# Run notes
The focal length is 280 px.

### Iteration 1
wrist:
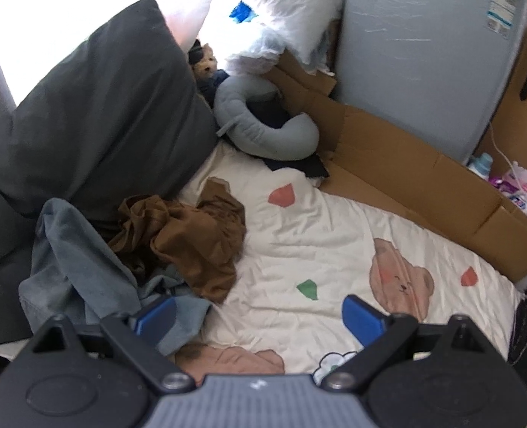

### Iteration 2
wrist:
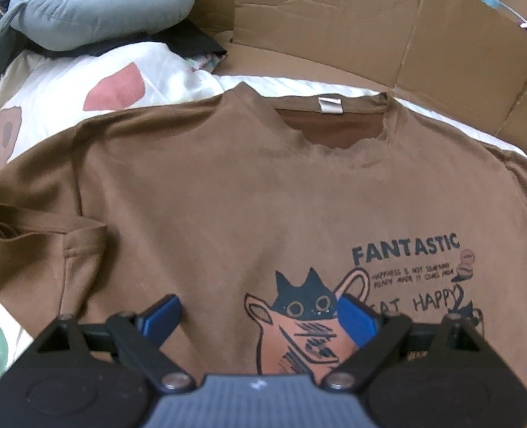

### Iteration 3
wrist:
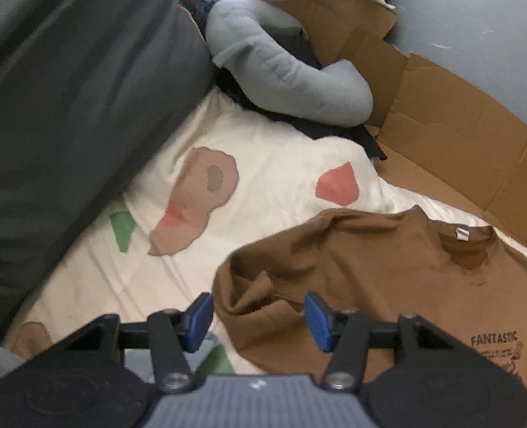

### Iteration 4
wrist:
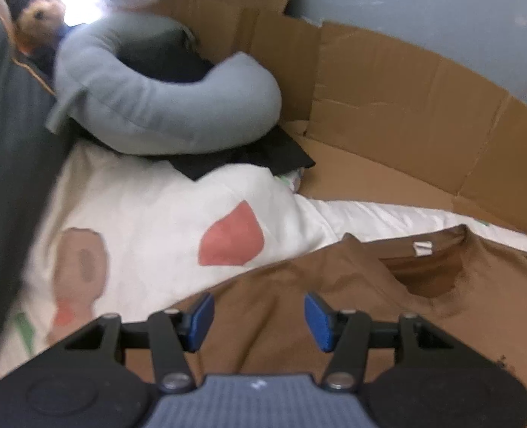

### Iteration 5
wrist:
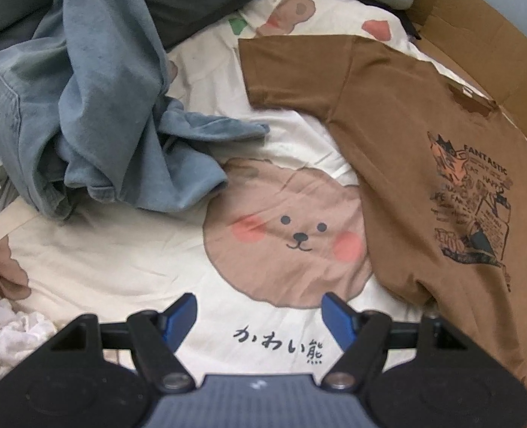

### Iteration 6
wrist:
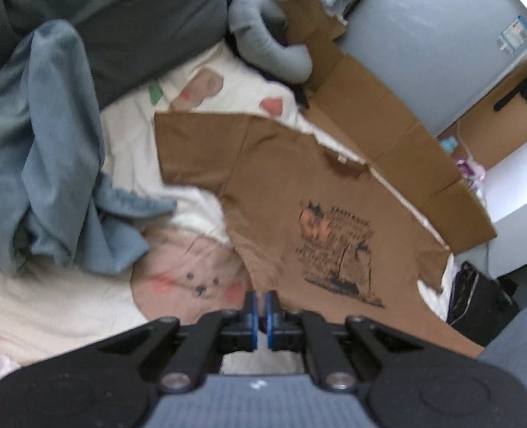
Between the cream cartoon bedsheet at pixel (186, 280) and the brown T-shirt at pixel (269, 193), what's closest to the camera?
cream cartoon bedsheet

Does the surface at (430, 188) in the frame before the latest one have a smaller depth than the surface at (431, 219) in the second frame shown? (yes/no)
No

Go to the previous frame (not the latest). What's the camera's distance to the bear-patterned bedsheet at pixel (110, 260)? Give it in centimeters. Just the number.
28.4

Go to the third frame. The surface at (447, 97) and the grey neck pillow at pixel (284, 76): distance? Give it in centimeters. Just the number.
31.5

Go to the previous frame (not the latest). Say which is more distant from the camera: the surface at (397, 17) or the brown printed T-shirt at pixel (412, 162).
surface at (397, 17)

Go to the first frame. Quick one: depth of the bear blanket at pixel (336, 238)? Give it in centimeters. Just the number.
66.9

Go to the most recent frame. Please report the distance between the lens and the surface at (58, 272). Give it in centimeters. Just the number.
31.9

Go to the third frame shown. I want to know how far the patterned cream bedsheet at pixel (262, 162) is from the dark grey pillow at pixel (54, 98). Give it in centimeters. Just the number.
24.2

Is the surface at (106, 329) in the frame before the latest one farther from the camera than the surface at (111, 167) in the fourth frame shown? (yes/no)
No

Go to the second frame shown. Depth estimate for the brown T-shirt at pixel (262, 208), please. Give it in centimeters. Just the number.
21.9

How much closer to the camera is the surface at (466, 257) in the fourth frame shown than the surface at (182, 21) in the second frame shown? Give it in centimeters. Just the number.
4.7

